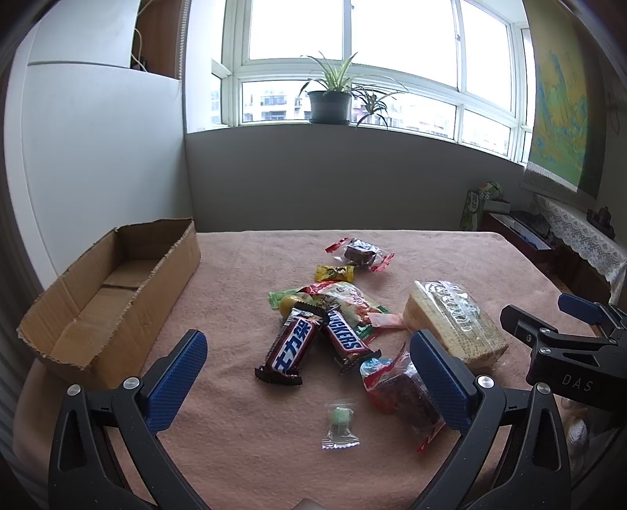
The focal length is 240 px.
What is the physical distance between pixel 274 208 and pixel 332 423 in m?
0.770

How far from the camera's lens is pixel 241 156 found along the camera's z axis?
737mm

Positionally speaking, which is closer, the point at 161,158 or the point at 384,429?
the point at 384,429

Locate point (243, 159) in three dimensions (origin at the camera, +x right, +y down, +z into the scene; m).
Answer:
(-0.219, -0.341, 0.743)

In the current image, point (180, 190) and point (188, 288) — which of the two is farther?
point (180, 190)

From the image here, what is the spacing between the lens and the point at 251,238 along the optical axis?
0.399m

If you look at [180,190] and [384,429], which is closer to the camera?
[384,429]

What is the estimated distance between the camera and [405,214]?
2.916 feet

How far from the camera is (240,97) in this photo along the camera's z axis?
47.85 inches

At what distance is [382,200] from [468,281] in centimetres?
61.1

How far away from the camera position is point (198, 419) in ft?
0.464

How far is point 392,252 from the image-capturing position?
369 mm

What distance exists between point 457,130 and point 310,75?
1139mm

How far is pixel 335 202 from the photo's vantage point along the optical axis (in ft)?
2.773

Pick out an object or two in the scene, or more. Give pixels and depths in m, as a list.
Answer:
- potted plant [329,102]: 0.670 m
- pink tablecloth [243,443]: 0.130 m
- open cardboard box [106,294]: 0.251 m
- small green candy [340,420]: 0.144 m
- yellow candy [334,273]: 0.305 m
- wrapped brown cake [408,390]: 0.143 m

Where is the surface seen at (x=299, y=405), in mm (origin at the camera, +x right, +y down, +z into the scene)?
(-7, 111, 162)

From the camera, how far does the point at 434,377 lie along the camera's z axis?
0.250 ft

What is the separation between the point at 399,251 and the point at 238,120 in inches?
54.35
